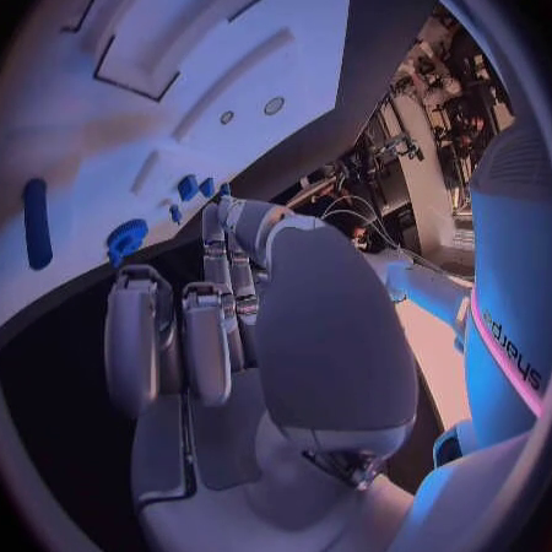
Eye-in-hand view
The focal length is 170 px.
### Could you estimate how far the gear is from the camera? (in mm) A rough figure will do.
164 mm

